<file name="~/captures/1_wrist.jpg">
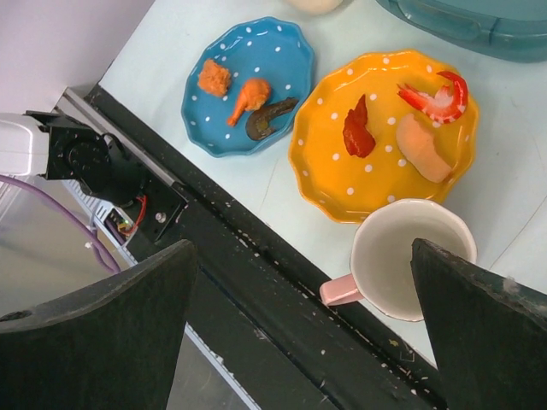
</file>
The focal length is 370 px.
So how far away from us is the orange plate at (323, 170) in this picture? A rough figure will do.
approx. 40 centimeters
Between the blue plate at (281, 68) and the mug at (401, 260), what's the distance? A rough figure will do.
approx. 30 centimeters
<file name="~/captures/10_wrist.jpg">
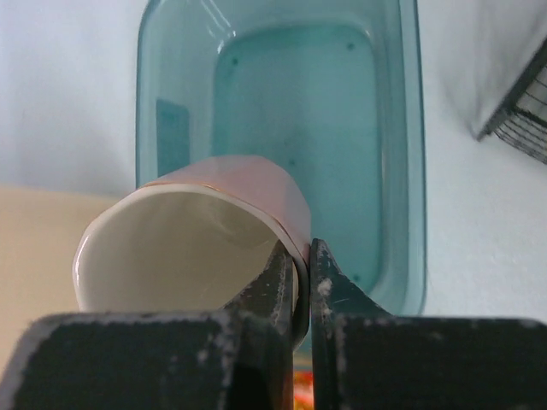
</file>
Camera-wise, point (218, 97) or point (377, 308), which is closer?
point (377, 308)
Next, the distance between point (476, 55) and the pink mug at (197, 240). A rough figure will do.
approx. 32 centimeters
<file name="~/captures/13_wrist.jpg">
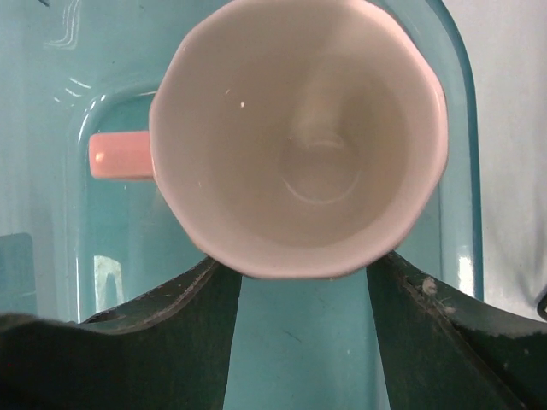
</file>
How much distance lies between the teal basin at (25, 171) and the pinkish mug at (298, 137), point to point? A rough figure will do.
approx. 21 centimeters
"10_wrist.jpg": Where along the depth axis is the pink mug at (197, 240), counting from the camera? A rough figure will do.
approx. 18 centimeters
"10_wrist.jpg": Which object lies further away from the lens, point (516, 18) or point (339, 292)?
point (516, 18)
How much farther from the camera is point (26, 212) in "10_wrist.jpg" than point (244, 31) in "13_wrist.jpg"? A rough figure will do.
19 centimeters
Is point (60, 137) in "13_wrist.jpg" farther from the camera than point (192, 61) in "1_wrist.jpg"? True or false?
false
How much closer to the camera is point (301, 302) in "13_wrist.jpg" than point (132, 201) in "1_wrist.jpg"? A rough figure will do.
31 centimeters
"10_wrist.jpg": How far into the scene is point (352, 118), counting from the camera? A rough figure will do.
approx. 37 centimeters
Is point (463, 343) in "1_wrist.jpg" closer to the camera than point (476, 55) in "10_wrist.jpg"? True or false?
true
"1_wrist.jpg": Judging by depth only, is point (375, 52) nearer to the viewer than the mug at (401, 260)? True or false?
false
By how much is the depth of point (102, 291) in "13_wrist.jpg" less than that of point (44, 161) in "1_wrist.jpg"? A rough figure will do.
17 centimeters
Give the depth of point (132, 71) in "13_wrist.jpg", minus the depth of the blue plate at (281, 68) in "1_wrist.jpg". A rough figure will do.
-23 centimeters
